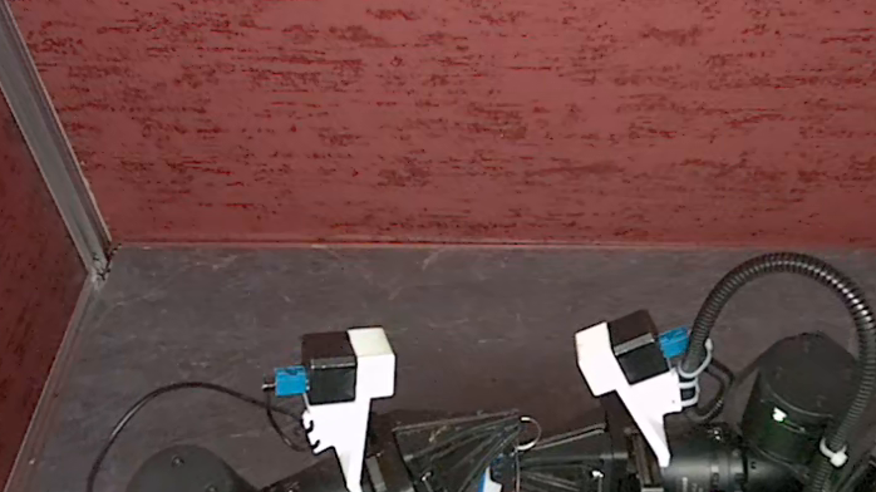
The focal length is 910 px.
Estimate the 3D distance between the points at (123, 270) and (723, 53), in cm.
81.4
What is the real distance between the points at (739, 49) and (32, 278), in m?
0.888
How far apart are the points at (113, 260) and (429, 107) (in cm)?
50.5
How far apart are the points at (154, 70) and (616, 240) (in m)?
0.628
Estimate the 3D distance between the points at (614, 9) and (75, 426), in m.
0.775
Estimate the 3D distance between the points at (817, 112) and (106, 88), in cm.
85.3
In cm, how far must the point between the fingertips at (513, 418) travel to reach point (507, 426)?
0.7
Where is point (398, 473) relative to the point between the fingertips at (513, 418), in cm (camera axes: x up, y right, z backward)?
-2.6, -6.6, 5.3
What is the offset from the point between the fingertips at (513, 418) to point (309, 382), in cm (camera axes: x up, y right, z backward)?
2.7, -11.0, 8.1
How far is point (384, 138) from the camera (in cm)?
112.8
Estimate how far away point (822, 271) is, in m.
0.429
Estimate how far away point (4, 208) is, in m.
1.055
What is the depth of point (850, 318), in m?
0.429
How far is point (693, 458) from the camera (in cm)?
55.9
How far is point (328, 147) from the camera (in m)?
1.141
